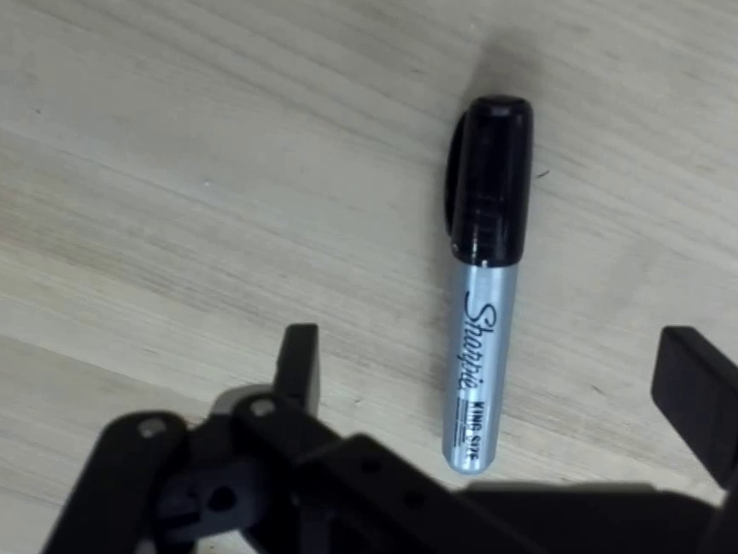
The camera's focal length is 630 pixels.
From this vantage point, how far off is the pen @ (x=485, y=287)? Spell it out.
Answer:
twenty centimetres
what depth is the spot at (x=407, y=447) at
Spell it out.
Answer:
twenty-six centimetres
I'd like the distance from the camera to the spot at (x=420, y=344). Spell it out.
Answer:
twenty-four centimetres
Let me know the depth of the spot at (x=102, y=127). Spell it out.
Answer:
twenty-one centimetres
Estimate depth: the spot at (x=606, y=545). Spell it out.
Answer:
eight centimetres
Now find how far the spot at (x=102, y=127) is from the pen @ (x=485, y=287). Spell it out.
Answer:
fourteen centimetres
Give me the depth of the spot at (x=424, y=43). Spell it out.
Answer:
nineteen centimetres
